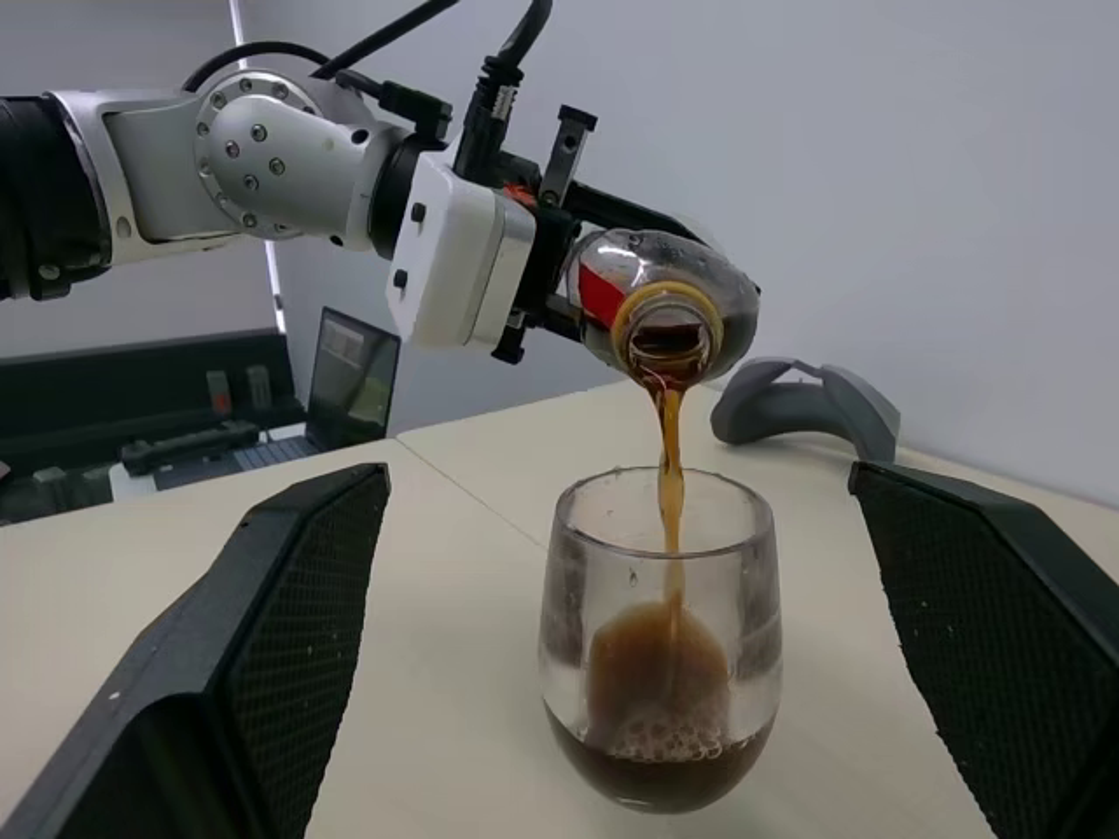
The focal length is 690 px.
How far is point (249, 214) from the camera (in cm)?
25.2
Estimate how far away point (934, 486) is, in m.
0.083
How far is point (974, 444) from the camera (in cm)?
60.2
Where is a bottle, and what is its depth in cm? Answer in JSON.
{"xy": [670, 313], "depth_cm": 19.0}
